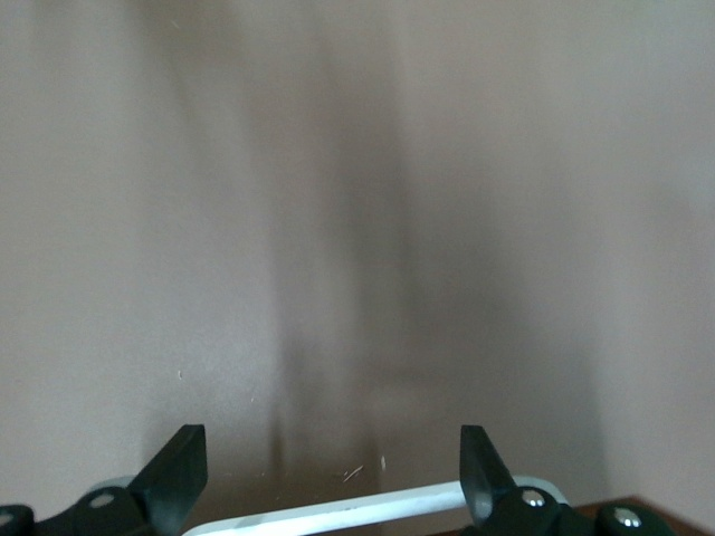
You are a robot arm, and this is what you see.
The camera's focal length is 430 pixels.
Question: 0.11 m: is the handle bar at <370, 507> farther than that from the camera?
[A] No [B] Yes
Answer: [B]

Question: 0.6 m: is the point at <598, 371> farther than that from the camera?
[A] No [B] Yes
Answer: [A]

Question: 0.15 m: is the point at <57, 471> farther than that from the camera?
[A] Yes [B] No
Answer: [A]

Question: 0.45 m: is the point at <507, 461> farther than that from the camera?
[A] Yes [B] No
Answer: [B]

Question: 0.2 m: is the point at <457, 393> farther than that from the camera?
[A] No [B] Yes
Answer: [B]

